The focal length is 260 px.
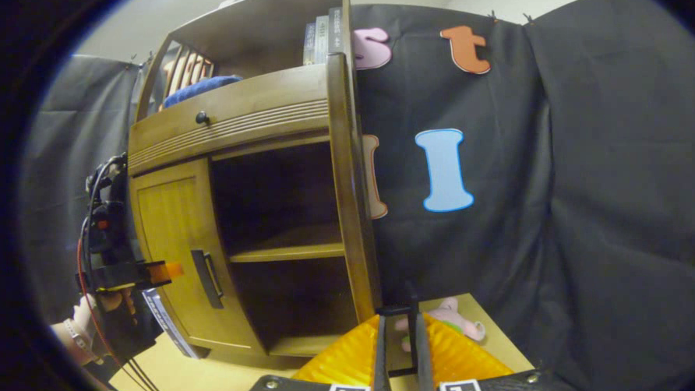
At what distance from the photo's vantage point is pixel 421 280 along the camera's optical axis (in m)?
0.851

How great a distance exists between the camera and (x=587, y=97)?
503mm

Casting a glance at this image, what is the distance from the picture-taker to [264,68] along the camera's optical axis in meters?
0.810

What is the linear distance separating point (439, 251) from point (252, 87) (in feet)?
2.666

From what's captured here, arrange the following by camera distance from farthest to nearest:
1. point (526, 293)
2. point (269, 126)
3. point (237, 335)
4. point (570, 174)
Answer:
1. point (526, 293)
2. point (570, 174)
3. point (237, 335)
4. point (269, 126)

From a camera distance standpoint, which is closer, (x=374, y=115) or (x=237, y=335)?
(x=237, y=335)

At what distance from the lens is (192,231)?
17.65 inches

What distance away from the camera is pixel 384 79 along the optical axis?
83.7cm

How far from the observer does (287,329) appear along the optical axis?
586 mm

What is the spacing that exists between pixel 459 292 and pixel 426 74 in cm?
97.0

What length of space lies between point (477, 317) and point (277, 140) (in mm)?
778

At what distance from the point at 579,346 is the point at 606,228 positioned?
61.4 centimetres

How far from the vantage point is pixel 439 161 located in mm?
805

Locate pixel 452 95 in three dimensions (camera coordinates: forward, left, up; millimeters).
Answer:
(798, -367, 431)

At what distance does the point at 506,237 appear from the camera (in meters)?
0.821

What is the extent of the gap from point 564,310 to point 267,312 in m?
1.192

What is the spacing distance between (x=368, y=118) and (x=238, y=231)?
0.607 m

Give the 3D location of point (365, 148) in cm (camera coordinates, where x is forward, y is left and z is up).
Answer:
(85.9, -6.0, 18.7)

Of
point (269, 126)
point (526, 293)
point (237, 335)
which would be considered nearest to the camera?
point (269, 126)

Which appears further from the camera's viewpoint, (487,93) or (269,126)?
(487,93)

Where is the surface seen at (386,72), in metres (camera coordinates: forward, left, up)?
(0.834, -0.125, 0.530)

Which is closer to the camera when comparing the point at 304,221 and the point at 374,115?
the point at 304,221

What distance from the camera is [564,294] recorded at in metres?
0.673
